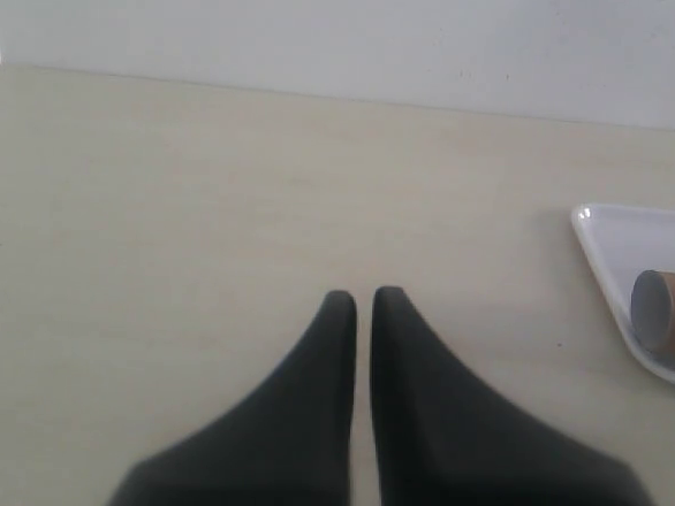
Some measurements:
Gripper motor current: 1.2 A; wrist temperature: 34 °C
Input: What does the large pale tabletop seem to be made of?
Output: Light-coloured wood or wood laminate
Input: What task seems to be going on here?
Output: Possibly picking up or placing an object
Input: What is the separation between the fingertips and the tray near <608, 252> in cm? Round it. Tell me briefly.
Output: Around 39 cm, I'd say.
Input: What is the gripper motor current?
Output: The gripper motor current is 1.2 A.
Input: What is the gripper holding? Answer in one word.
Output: Nothing
